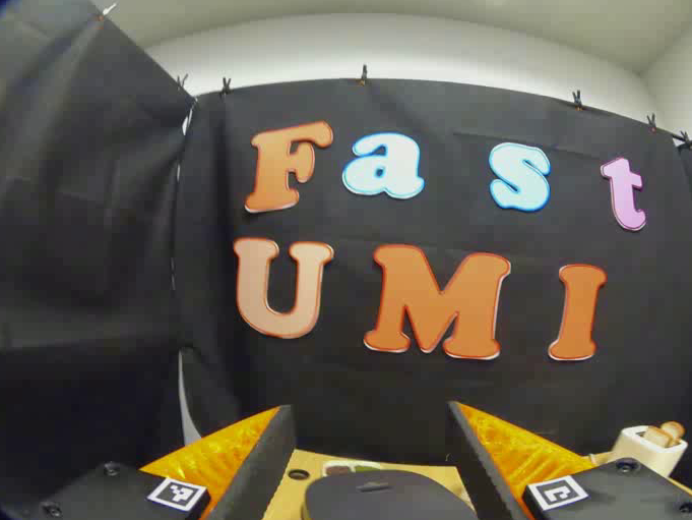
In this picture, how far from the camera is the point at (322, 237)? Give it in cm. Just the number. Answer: 90.3
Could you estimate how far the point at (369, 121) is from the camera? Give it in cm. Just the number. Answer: 93.7
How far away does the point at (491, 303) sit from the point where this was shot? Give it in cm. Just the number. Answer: 79.0
